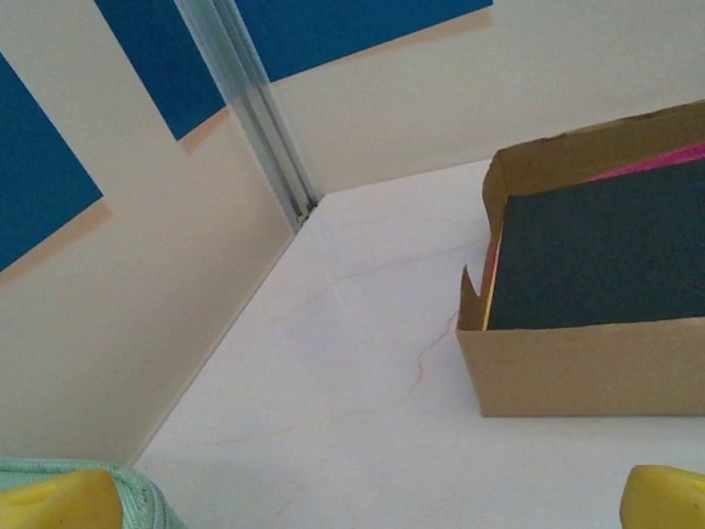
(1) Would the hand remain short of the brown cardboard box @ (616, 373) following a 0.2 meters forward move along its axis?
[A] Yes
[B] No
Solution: [B]
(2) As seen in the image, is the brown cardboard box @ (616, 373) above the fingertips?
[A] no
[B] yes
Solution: [B]
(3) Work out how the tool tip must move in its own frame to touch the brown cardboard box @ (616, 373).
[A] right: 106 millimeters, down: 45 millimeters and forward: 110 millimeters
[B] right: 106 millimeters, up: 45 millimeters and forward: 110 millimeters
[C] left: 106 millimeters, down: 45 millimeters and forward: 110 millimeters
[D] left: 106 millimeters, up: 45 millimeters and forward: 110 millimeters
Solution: [A]
